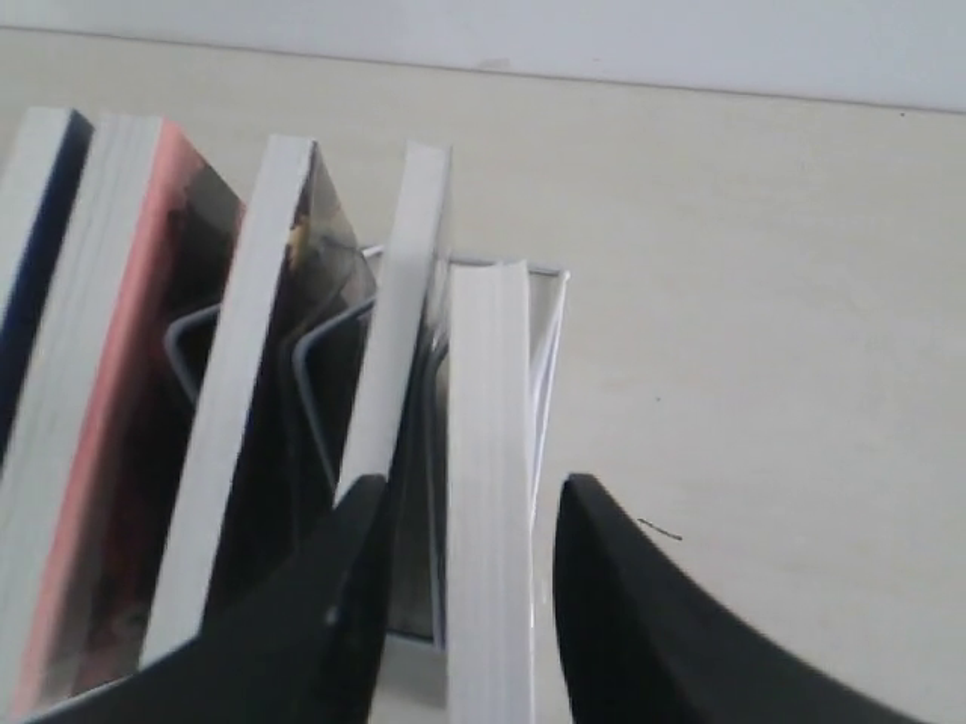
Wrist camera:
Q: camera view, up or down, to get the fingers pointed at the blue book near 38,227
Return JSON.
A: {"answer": "up"}
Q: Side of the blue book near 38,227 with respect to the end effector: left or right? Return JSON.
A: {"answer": "left"}
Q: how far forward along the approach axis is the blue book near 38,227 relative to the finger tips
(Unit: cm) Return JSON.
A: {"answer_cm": 8.8}
